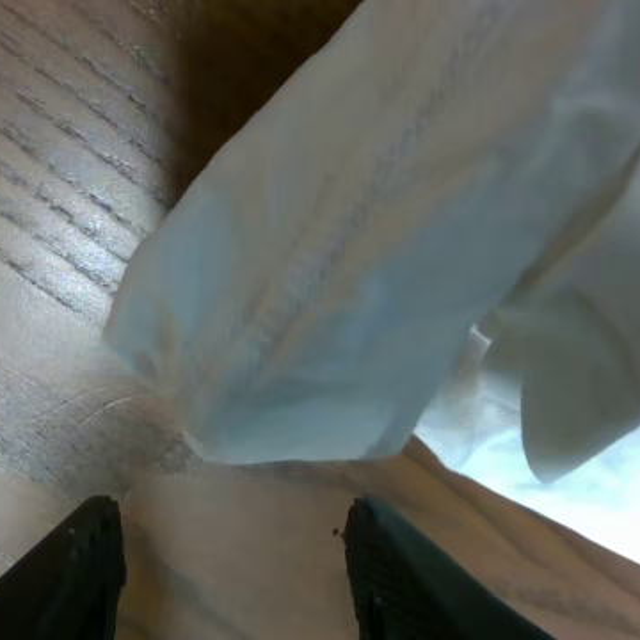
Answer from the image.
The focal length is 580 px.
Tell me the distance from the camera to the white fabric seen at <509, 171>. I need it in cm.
Close to 6.4 cm.
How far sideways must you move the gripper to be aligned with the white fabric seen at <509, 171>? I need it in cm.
For the white fabric seen at <509, 171>: 3.2 cm right.
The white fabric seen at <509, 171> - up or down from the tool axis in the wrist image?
Needs to go up.
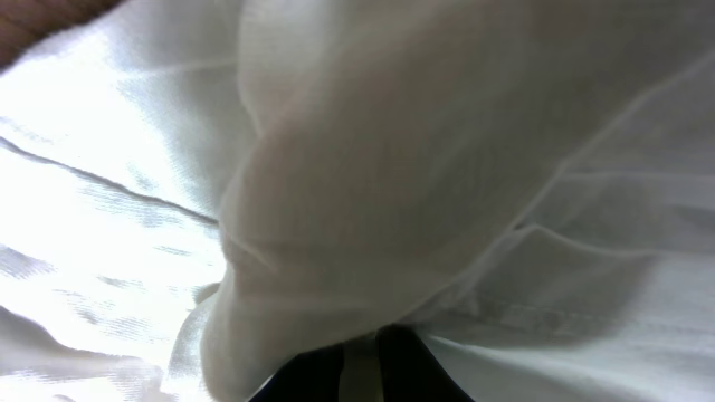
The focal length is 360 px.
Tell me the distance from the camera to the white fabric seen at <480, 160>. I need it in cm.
Close to 7.6 cm.
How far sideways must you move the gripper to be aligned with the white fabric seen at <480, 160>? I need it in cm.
For the white fabric seen at <480, 160>: 2.6 cm right.
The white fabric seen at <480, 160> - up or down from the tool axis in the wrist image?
Needs to go up.
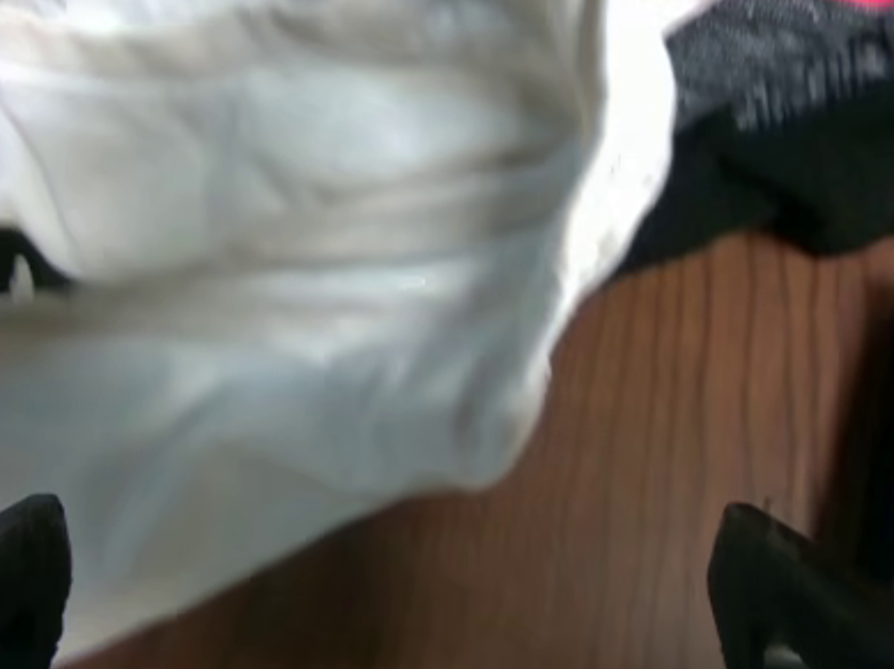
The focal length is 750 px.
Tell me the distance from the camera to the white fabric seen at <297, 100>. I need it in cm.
Close to 14.7 cm.
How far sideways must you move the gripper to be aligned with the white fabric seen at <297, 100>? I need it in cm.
For the white fabric seen at <297, 100>: 1.9 cm left.
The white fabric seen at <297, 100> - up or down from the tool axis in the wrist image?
Needs to go up.
